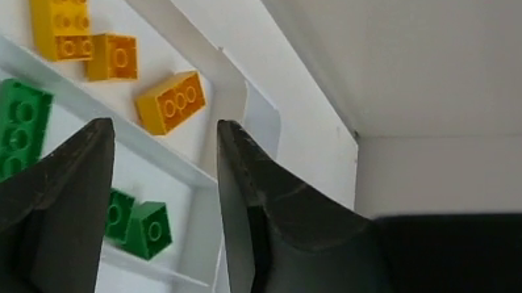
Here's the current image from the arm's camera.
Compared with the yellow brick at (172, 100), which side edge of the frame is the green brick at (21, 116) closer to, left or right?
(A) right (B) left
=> B
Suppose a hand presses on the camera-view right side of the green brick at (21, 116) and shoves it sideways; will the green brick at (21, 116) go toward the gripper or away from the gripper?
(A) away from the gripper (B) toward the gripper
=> A
